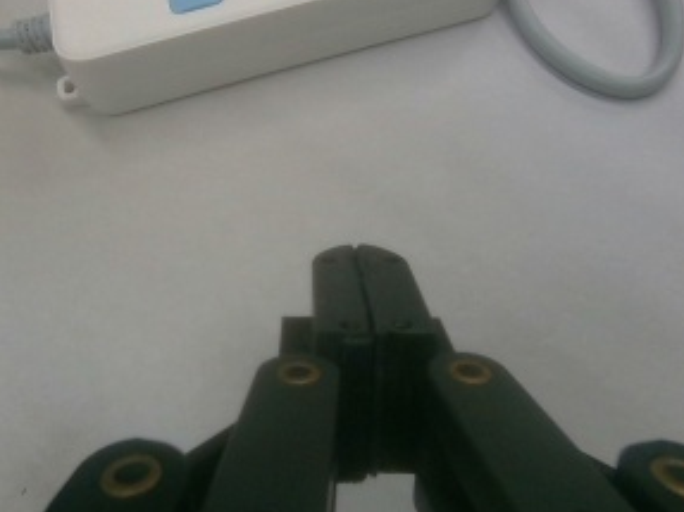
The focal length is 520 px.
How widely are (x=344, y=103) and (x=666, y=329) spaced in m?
0.126

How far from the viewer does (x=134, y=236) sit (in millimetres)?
167

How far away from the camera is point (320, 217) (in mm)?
170

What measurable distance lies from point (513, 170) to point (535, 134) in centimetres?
1.7

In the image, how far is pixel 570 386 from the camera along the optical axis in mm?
148

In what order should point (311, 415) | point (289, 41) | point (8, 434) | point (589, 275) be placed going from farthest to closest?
point (289, 41) > point (589, 275) > point (8, 434) > point (311, 415)

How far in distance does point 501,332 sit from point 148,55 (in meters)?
0.144

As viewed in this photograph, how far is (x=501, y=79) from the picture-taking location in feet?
0.637

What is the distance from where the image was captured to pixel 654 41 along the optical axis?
0.202m

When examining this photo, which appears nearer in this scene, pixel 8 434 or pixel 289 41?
pixel 8 434

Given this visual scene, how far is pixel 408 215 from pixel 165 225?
80mm

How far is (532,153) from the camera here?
181mm

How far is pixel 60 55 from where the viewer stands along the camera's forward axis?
163 millimetres

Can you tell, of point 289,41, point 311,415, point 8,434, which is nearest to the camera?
point 311,415

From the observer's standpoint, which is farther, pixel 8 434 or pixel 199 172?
pixel 199 172

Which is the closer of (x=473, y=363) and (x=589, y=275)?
(x=473, y=363)

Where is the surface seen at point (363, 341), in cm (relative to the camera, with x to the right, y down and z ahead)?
(0.3, 1.3, 8.1)

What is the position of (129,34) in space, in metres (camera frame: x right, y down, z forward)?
(-0.070, -0.074, 0.167)

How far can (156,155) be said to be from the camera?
18.1cm

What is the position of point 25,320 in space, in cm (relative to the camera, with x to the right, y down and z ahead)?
(-9.9, 2.0, 15.5)

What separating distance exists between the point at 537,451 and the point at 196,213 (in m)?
0.138

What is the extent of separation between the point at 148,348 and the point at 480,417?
116 millimetres

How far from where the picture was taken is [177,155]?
181mm
